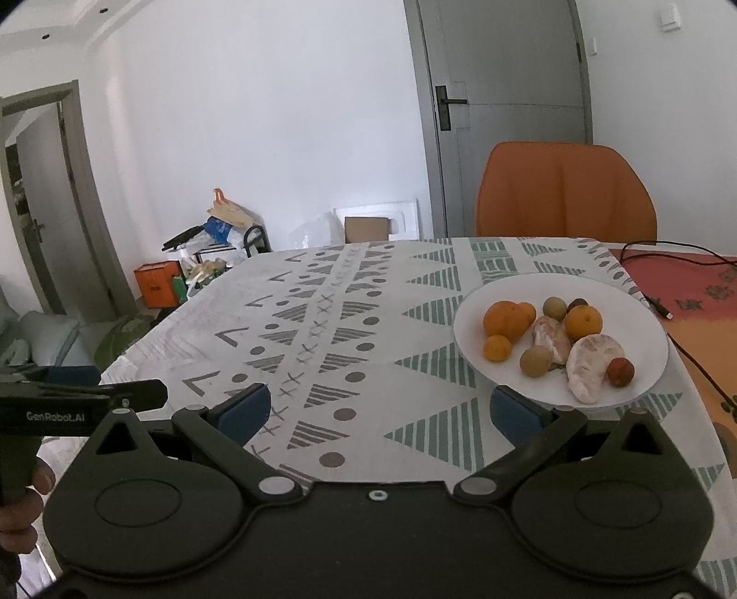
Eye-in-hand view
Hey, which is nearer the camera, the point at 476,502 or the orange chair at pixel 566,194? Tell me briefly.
The nearer one is the point at 476,502.
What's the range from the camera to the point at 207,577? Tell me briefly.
Looks like 1.3 inches.
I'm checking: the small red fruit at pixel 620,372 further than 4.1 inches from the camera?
yes
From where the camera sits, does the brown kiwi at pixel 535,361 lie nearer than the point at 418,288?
yes
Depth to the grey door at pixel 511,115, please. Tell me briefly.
It's roughly 55.4 inches from the lens.
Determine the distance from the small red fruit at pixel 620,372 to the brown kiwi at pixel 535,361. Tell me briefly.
I get 3.0 inches.
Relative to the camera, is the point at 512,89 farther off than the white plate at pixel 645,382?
yes
